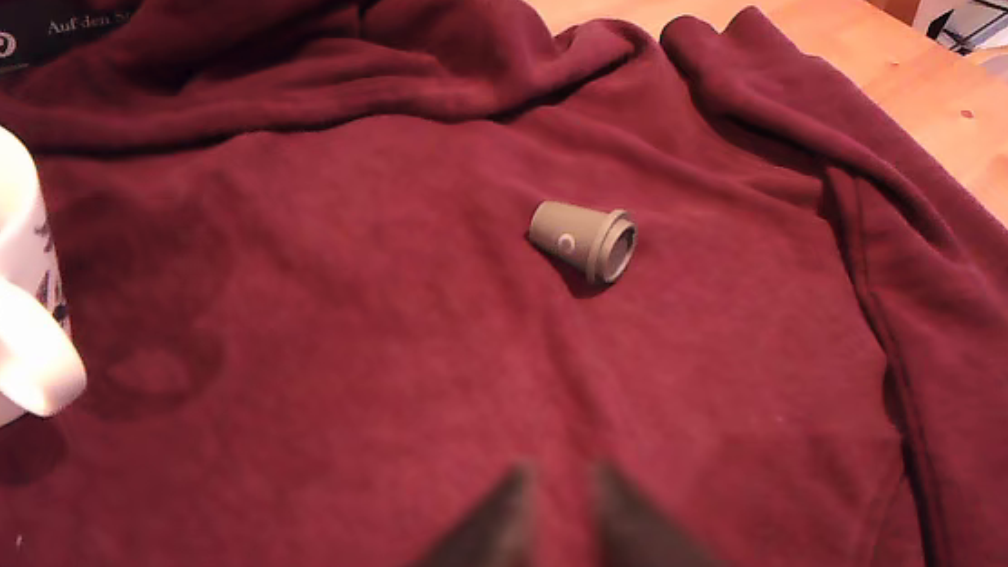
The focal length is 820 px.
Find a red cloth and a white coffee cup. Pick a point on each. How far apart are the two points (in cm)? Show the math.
Red cloth: at (298, 167), depth ≈ 38.8 cm
White coffee cup: at (11, 384), depth ≈ 26.4 cm
Difference in the image plane ≈ 10.8 cm
Depth difference = 38.8 - 26.4 = 12.4 cm
Total distance = √(difference in the image plane² + depth difference²) = √(10.8² + 12.4²) = 16.4 cm
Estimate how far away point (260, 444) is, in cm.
29.5
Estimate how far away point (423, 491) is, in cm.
29.5
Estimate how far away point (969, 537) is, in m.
0.31
